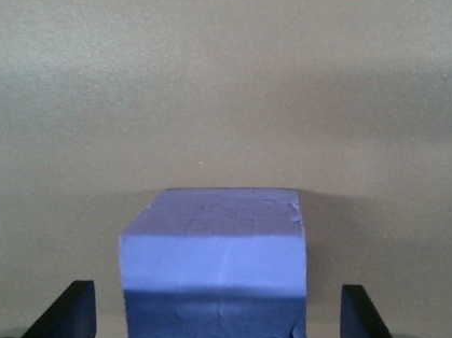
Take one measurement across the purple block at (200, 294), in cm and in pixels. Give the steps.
Actual size ≈ 5.7 cm
Opposite edges: (124, 295), (306, 293)
Size in the image = sqrt((306 - 124)^2 + (295 - 293)^2) = 182 px
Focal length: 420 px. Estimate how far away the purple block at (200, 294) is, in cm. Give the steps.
Distance from the camera = focal length * actual size / size in the image = 420 * 5.7 / 182 = 13.2 cm
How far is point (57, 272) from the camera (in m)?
0.199
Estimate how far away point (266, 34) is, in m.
0.173
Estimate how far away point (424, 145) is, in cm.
17.5
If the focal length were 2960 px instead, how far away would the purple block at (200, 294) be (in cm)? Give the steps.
Distance from the camera = focal length * actual size / size in the image = 2960 * 5.7 / 182 = 92.7 cm
